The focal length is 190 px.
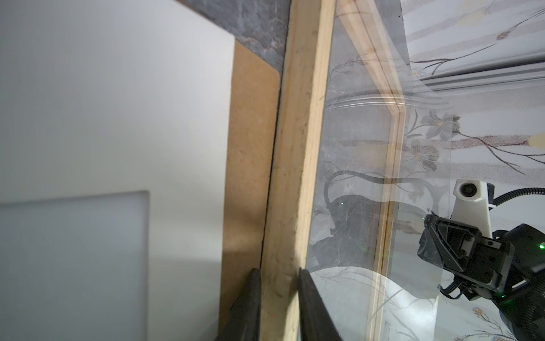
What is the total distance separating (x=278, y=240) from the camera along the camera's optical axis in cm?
9.6

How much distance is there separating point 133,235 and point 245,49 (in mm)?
75

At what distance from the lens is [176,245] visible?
65mm

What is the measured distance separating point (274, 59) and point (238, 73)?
1.17 inches

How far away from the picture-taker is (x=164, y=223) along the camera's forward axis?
0.061 metres

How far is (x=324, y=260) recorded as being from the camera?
0.557 feet

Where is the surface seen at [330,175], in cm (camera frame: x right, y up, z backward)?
(4.4, -0.6, -16.3)

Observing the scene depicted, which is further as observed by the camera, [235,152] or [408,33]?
[408,33]

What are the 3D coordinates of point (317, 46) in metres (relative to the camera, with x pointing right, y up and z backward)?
(0.019, 0.056, -0.093)

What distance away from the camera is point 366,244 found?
0.285m

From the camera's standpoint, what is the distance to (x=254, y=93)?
0.285 feet

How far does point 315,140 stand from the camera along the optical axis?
9.9 cm

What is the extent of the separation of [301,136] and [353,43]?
13.6 cm

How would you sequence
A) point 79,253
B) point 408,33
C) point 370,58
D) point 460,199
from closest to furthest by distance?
1. point 79,253
2. point 370,58
3. point 460,199
4. point 408,33

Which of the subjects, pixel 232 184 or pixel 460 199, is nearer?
pixel 232 184

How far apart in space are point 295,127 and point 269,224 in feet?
0.161

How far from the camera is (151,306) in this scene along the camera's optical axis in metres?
0.061

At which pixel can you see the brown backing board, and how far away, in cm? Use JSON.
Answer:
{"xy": [250, 133], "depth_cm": 8.8}
